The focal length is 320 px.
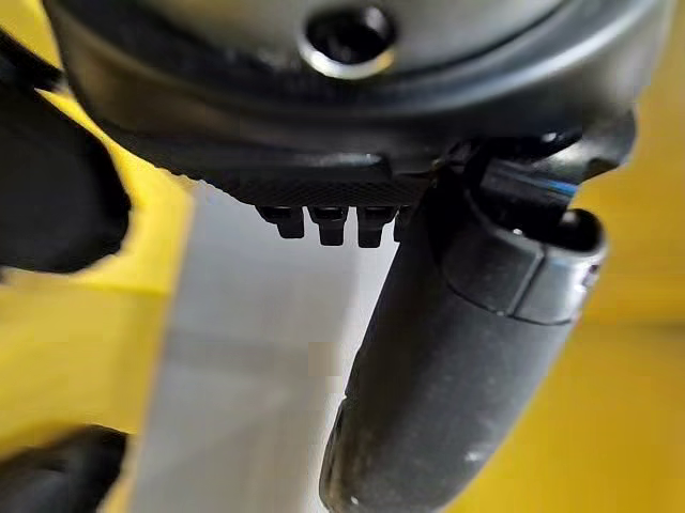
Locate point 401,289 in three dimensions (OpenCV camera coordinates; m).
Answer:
(0.010, 0.004, 0.071)

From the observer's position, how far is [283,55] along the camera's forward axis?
0.162ft

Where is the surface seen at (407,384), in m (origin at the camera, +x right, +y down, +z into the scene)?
(0.011, 0.025, 0.070)

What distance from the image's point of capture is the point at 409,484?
7.5 cm

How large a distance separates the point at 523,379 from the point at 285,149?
0.207 feet

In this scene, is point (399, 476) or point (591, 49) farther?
point (399, 476)

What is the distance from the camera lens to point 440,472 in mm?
71

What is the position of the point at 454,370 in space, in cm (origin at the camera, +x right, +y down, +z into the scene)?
(1.9, 1.9, 6.3)

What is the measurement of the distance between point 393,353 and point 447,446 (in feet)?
0.073

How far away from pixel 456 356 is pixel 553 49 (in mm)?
51

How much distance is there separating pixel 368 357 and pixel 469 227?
4.0 cm

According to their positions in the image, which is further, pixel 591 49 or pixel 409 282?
pixel 409 282

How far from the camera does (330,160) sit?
6.3cm

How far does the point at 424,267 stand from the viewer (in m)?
0.065

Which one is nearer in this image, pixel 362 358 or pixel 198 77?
pixel 198 77

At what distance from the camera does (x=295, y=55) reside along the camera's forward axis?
0.049 meters

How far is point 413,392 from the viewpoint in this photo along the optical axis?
69 mm

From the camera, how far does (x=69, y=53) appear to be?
0.047 meters

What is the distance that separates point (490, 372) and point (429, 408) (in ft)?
0.050

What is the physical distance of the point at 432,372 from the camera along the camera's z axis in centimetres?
6.5
